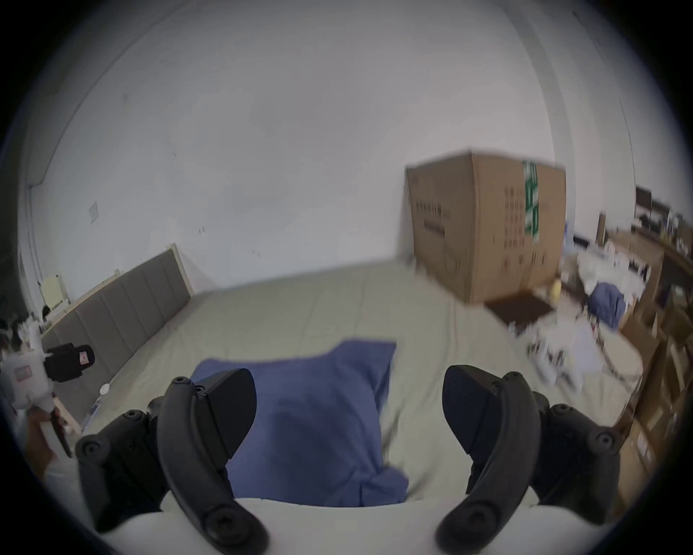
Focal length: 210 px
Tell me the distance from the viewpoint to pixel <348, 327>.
65.7 centimeters
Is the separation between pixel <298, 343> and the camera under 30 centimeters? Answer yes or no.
no
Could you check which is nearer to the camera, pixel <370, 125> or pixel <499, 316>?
pixel <499, 316>
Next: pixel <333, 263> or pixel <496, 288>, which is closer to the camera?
pixel <496, 288>
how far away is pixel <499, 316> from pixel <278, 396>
70.1 centimeters
